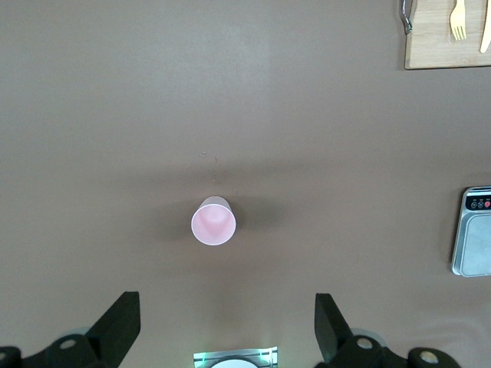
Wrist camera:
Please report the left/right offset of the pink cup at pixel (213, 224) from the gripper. Left by 53 millimetres
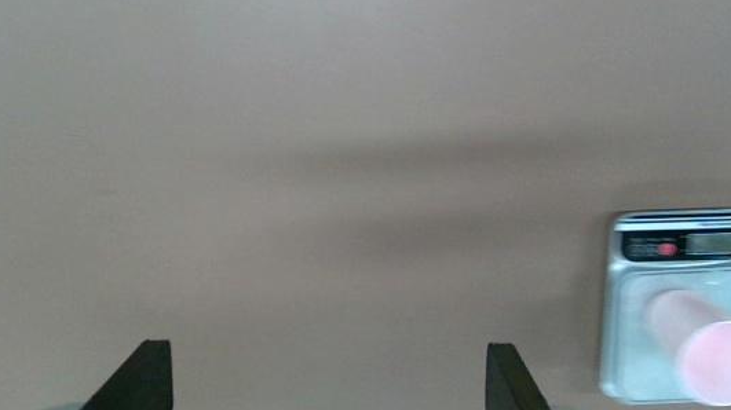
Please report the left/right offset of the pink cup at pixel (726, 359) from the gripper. Right by 303 millimetres
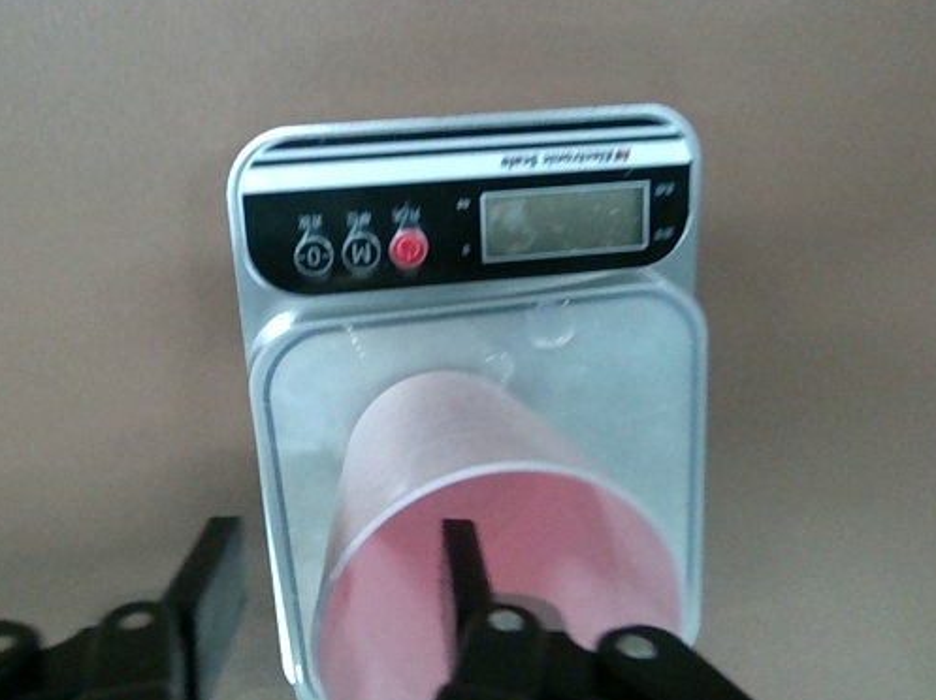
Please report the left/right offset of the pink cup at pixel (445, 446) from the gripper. Right by 24 millimetres
